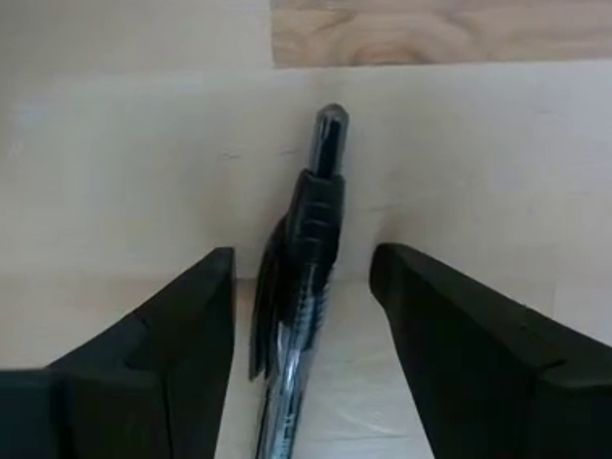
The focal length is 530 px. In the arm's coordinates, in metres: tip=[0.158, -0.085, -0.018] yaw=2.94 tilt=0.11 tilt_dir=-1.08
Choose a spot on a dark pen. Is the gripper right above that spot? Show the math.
Dark pen: at (294, 303)
Spot straight below the gripper: (309, 268)
Error right in the picture ≈ -0.003 m
Error up in the picture ≈ -0.005 m
Picture right, in the arm's axes = (cos(yaw), sin(yaw)) = (cos(2.94), sin(2.94)) = (-0.980, 0.200)
Picture up, in the arm's axes = (-sin(yaw), cos(yaw)) = (-0.200, -0.980)
Move = error right × picture right + error up × picture up = -0.003 × (-0.980, 0.200) + (-0.005) × (-0.200, -0.980) = (0.004, 0.004) m
Goal = tip + move = (0.158, -0.085) + (0.004, 0.004) = (0.162, -0.081) m
Distance to move = √(0.004² + 0.004²) = 0.006 m
Lined up (within 0.02 m)? 0.006 < 0.02, so yes
